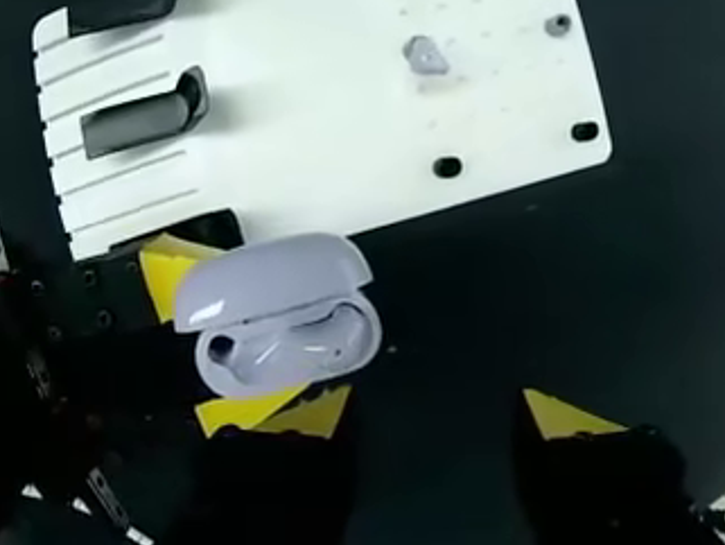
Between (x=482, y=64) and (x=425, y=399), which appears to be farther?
(x=425, y=399)

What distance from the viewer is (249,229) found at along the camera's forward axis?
0.23 m

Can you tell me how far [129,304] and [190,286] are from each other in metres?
0.03

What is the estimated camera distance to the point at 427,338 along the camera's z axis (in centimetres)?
25.5

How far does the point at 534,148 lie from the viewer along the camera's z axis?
9.04 inches

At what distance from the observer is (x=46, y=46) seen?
0.640ft

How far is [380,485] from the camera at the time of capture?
0.902 feet

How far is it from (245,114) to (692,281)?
0.30 m

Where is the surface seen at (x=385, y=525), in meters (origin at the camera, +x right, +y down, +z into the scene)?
(0.009, 0.167, 0.283)

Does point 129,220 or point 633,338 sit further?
point 633,338

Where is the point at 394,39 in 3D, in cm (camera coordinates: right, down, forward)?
(1.3, -11.3, 21.1)

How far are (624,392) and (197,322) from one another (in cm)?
28.3

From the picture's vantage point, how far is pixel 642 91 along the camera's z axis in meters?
0.23

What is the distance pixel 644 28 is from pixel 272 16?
220mm

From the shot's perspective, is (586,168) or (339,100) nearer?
(339,100)

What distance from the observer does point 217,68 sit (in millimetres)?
208

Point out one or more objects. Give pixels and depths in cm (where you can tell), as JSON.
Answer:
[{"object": "open case", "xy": [283, 324]}, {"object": "board", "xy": [317, 30], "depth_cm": 20.8}]

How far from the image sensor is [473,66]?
21.8 centimetres
